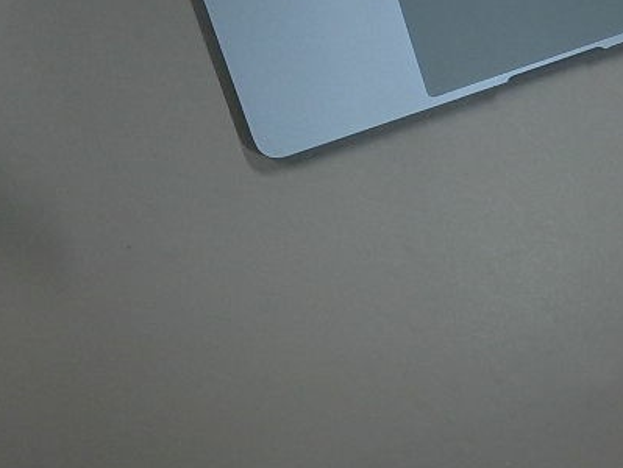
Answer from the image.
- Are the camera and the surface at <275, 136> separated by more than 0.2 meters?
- Yes
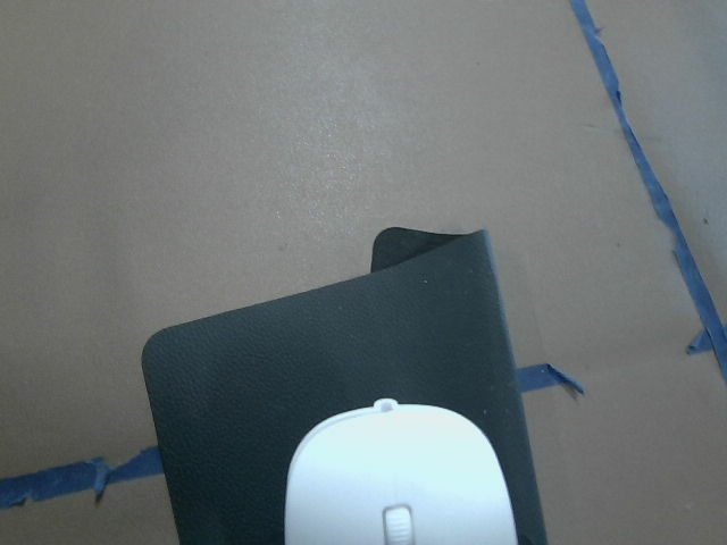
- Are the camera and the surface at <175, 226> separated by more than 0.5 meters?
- No
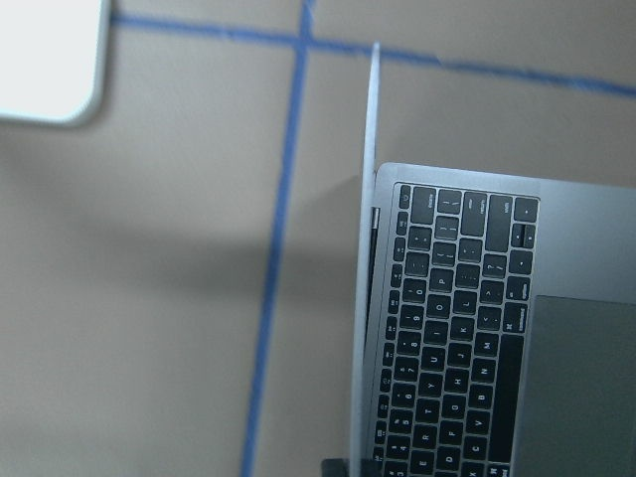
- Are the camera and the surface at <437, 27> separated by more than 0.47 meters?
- No
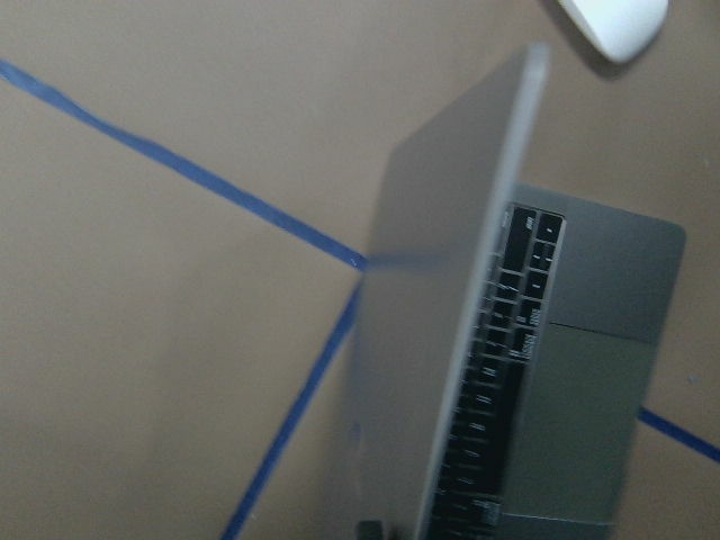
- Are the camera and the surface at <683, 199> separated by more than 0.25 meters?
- Yes
